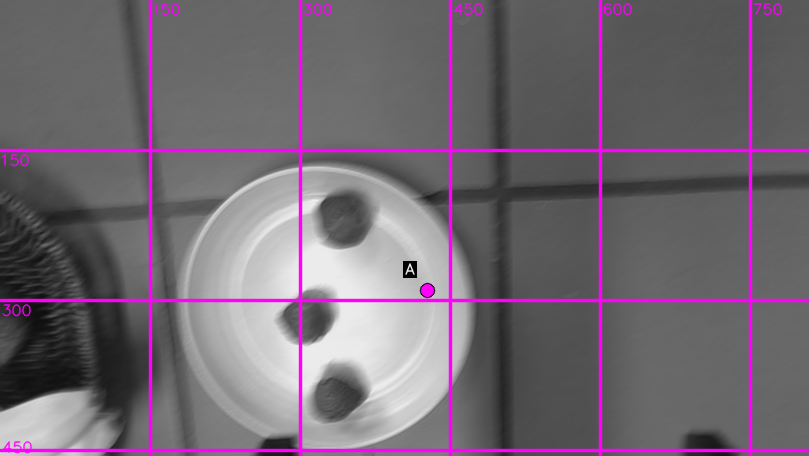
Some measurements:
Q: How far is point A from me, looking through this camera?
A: Depth: 44.4 centimeters.
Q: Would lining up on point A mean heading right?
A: no
